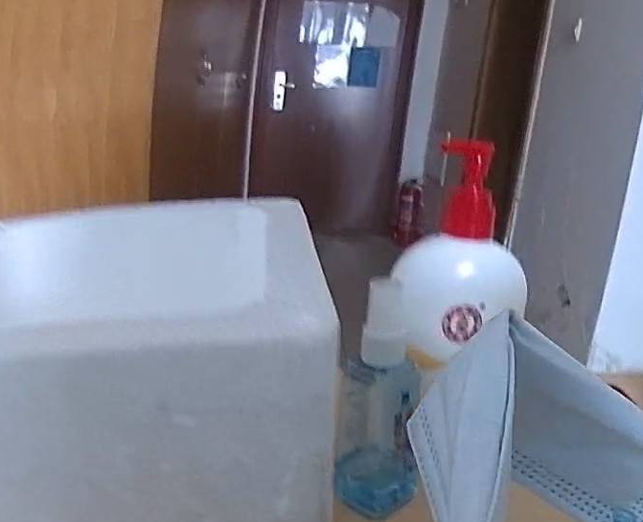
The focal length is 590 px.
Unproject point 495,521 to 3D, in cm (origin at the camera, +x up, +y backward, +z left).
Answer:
(-4.2, -8.6, -2.8)

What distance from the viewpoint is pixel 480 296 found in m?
0.310

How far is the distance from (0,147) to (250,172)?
102.99 inches

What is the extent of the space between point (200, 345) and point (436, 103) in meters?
3.899

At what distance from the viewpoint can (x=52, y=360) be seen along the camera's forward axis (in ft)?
0.436

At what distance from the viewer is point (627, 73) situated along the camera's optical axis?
150.4cm

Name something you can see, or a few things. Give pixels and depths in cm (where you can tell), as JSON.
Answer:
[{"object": "blue face mask", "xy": [522, 441]}, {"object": "small blue spray bottle", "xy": [378, 441], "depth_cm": 29.9}, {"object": "foam box", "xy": [101, 460], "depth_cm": 14.1}]

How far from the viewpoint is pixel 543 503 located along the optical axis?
12.27 inches

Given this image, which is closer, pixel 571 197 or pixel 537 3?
pixel 571 197

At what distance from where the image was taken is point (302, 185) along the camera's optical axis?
161.35 inches

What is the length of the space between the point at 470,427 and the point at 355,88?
4015 millimetres

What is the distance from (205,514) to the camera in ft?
0.490

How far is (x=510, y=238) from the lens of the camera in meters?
2.354

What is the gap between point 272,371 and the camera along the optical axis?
14.1 centimetres

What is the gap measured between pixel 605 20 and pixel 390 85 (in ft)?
7.702

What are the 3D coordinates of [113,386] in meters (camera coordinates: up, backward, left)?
(-0.027, -0.136, 0.052)

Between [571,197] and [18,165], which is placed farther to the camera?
[571,197]

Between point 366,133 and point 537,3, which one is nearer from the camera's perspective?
point 537,3
